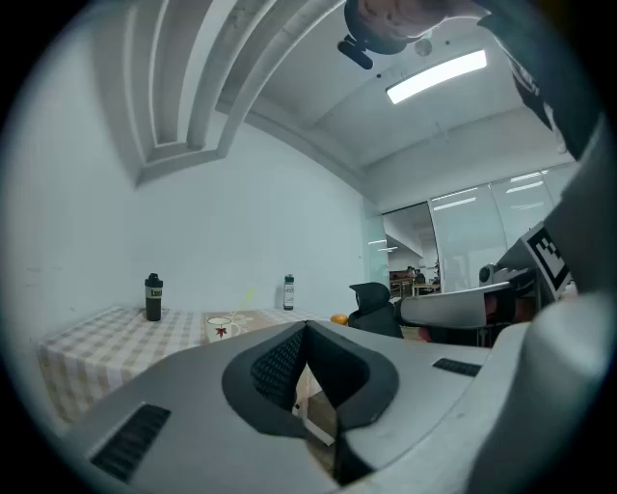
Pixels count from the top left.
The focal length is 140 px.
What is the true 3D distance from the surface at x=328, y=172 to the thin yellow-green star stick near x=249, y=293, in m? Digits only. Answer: 1.727
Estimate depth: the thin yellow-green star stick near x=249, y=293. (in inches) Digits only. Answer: 37.1
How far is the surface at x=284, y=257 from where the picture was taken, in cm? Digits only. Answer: 118.6
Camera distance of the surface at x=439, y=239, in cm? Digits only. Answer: 193.7
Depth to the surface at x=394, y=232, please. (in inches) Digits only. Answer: 145.0
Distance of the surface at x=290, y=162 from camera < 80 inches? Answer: yep
